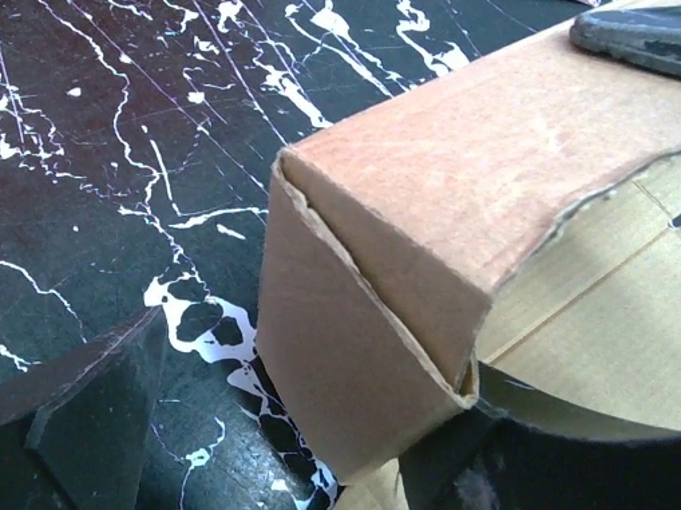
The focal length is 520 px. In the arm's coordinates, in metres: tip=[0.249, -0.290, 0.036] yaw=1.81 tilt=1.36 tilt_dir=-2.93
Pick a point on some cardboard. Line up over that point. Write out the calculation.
Cardboard: at (415, 204)
Where the gripper would land: (269, 322)
Error right in the image ≈ 0.013 m
Error up in the image ≈ -0.009 m (measured in the arm's xy plane; from this camera angle, the point appears above the landing spot)
Image right, in the arm's axes = (cos(yaw), sin(yaw)) = (cos(1.81), sin(1.81)) = (-0.237, 0.972)
Image up, in the arm's axes = (-sin(yaw), cos(yaw)) = (-0.972, -0.237)
Move = error right × image right + error up × image up = 0.013 × (-0.237, 0.972) + (-0.009) × (-0.972, -0.237) = (0.006, 0.015) m
Goal = tip + move = (0.249, -0.290) + (0.006, 0.015) = (0.255, -0.275) m
Distance to move = √(0.006² + 0.015²) = 0.016 m
Lined up before moving (within 0.02 m)? 0.016 < 0.02, so yes
